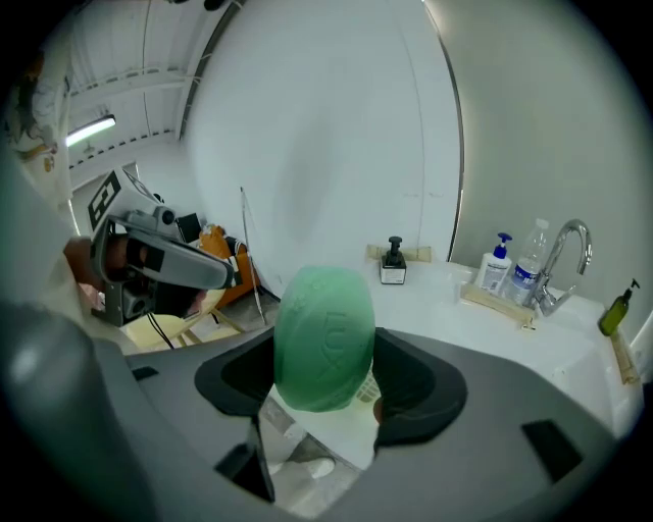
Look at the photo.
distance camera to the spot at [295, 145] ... 55.5 cm.
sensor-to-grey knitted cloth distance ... No grey knitted cloth in view.
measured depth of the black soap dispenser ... 40.7 cm.
